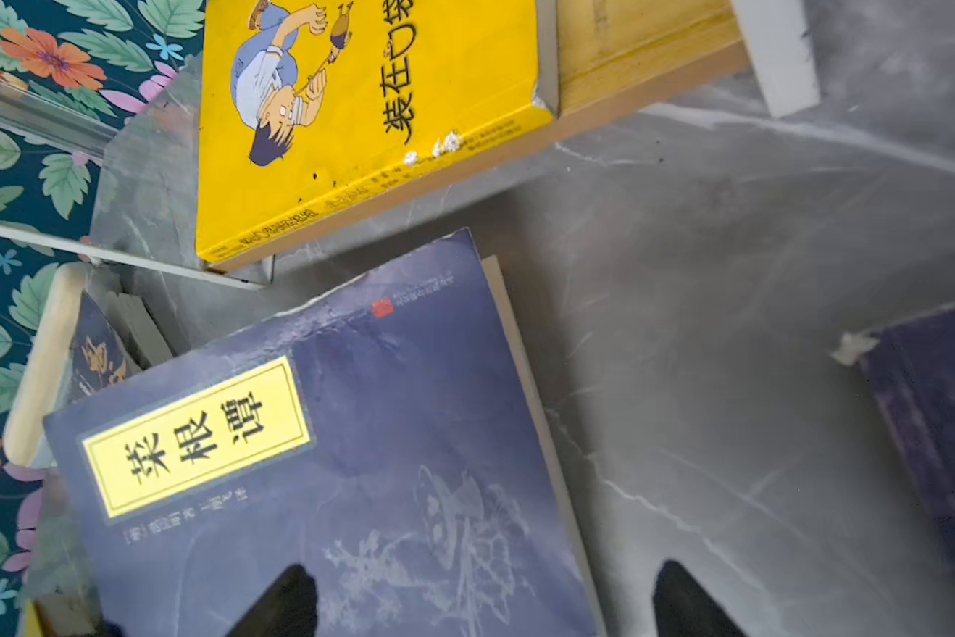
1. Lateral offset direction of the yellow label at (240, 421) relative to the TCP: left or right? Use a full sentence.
In this image, the yellow label at (240, 421) sits on the gripper's left.
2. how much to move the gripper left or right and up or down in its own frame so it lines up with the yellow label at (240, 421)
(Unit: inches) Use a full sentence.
The sideways and vertical offset from the gripper's axis to the yellow label at (240, 421) is 3 in to the left and 1 in down.
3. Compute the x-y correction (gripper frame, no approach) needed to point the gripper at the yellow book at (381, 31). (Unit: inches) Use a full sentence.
Centering the claw on the yellow book at (381, 31) means moving it 1 in to the left and 4 in up.
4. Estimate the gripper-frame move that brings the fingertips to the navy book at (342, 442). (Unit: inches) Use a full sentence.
The fingertips will meet the navy book at (342, 442) after a gripper-frame move of 2 in to the left, 1 in down and 3 in forward.
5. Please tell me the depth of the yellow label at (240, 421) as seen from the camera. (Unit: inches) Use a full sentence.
The estimated depth of the yellow label at (240, 421) from the camera is 7 in.
